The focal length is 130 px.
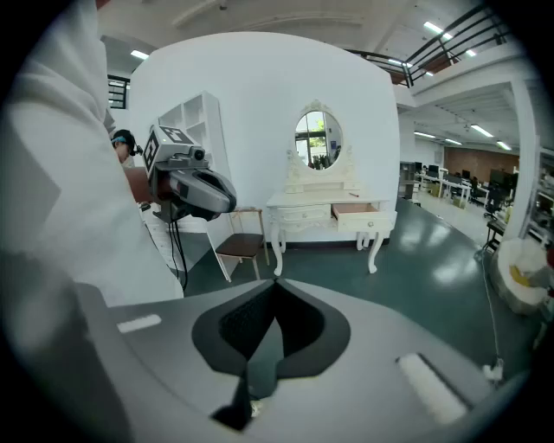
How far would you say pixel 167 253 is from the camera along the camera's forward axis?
5.364 ft

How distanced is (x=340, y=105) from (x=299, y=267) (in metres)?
1.926

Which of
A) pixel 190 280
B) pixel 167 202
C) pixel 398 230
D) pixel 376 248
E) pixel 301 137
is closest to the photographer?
pixel 167 202

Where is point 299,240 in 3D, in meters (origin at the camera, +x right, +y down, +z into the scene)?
(0.325, 0.317, 1.825)

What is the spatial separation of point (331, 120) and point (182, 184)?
1.622 m

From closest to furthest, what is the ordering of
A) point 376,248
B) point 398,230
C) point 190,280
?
point 376,248
point 190,280
point 398,230

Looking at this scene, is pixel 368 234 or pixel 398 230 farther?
pixel 398 230

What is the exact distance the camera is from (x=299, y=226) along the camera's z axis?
1.175m

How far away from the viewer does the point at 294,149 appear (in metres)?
1.322

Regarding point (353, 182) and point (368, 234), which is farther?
point (368, 234)

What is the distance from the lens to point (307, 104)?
3.722ft

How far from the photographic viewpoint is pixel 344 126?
1140 millimetres

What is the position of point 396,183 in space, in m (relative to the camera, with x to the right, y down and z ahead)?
(1.443, -0.423, 1.235)

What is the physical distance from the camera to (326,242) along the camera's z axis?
1745 mm

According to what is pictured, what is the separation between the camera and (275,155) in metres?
1.425

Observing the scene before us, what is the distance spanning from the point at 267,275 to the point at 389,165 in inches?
76.70

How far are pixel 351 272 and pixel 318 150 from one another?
1454 mm

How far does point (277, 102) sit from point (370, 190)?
54.98 inches

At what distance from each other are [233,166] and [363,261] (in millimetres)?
2059

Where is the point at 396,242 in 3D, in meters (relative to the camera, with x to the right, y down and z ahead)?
(1.819, 0.365, 1.558)

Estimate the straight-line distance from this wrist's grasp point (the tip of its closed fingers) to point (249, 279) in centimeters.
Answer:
154.2

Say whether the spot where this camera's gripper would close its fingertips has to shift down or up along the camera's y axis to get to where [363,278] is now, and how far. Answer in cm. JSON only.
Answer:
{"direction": "down", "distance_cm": 61.1}

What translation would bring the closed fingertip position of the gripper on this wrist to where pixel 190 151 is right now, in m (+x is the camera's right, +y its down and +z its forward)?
(-0.136, -0.163, 0.072)

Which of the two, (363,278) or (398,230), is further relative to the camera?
(398,230)

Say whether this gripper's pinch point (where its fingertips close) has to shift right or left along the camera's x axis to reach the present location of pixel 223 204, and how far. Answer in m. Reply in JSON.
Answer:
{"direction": "left", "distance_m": 0.057}

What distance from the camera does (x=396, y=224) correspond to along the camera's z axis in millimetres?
1936

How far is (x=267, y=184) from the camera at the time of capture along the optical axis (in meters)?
1.578
